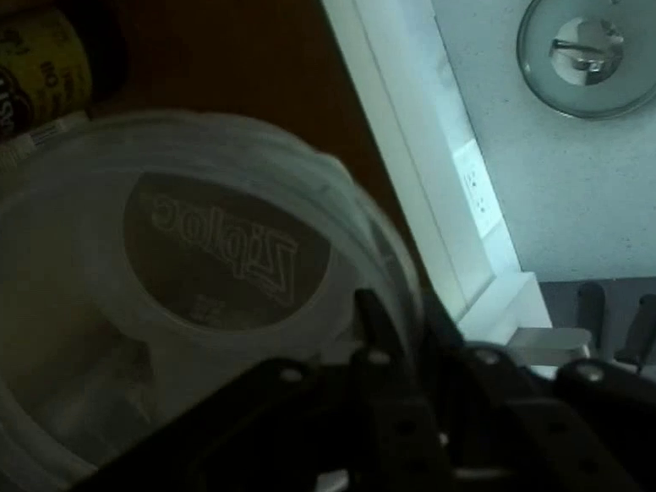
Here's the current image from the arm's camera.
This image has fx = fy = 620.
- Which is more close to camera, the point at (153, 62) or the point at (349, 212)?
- Of the point at (153, 62) and the point at (349, 212), the shallower in depth is the point at (349, 212).
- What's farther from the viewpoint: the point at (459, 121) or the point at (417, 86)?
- In this photo, of the point at (459, 121) and the point at (417, 86), the more distant one is the point at (459, 121).
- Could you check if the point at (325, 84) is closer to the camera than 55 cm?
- yes
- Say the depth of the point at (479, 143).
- The point at (479, 143) has a depth from the camera of 86.6 cm.
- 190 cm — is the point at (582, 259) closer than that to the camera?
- yes
